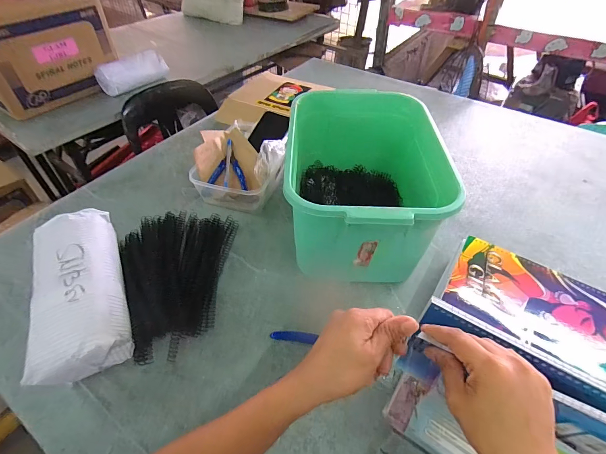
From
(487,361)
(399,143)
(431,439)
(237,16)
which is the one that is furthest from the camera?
(237,16)

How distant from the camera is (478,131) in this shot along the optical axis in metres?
0.889

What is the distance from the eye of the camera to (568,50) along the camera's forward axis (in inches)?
62.31

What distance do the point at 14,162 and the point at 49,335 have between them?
2.255m

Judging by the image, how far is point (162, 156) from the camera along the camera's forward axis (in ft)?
2.623

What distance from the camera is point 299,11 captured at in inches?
88.43

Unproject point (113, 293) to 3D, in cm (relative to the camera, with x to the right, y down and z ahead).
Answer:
(-26.6, 9.3, 44.8)

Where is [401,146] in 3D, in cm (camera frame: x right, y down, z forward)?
(19.8, -16.1, 63.8)

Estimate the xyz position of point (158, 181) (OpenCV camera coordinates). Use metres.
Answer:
(-0.340, -0.107, 0.751)

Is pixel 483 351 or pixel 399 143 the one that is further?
pixel 399 143

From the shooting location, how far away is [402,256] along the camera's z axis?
18.99 inches

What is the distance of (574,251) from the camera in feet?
1.953

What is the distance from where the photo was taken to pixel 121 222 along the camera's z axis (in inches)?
24.99

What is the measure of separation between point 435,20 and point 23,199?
2.362 meters

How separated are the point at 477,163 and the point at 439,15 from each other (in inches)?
57.73

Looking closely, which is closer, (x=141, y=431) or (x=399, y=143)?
(x=141, y=431)

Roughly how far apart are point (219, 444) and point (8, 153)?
247.5 cm

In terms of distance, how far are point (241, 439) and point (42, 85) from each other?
1524 millimetres

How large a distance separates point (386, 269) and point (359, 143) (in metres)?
0.302

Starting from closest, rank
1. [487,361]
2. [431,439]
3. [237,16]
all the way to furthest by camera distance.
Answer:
[487,361]
[431,439]
[237,16]

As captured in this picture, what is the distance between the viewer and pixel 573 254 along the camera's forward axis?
58.9 centimetres

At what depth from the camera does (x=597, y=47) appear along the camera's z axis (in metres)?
1.545

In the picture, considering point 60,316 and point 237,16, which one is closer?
point 60,316
